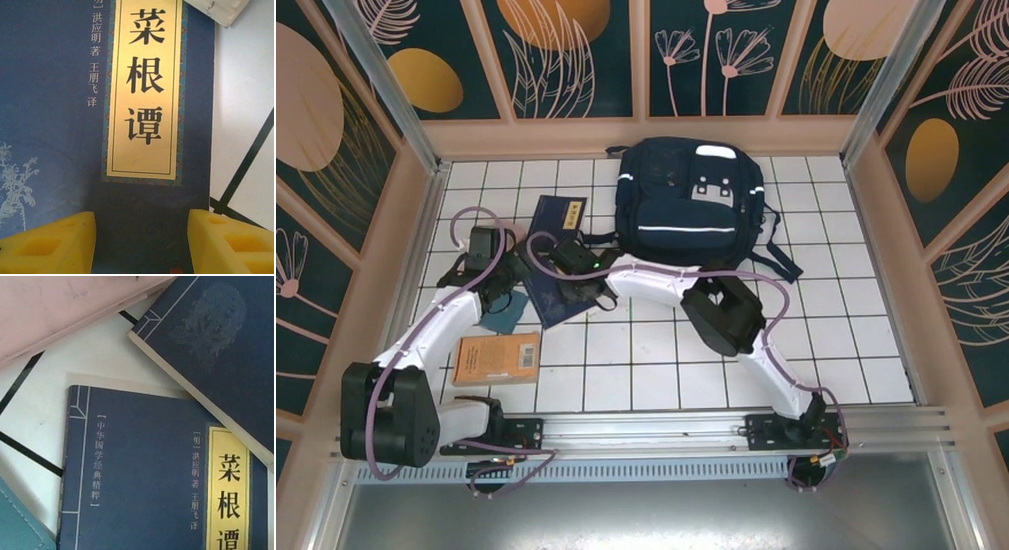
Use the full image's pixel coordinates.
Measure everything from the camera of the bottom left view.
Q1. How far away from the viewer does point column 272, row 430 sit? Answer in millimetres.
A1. Estimated at 222mm.

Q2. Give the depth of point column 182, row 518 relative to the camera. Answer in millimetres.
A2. Roughly 203mm from the viewpoint.

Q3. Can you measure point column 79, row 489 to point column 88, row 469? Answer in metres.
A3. Roughly 0.011m.

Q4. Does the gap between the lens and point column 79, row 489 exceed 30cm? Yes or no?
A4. no

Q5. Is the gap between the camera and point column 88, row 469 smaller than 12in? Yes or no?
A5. yes

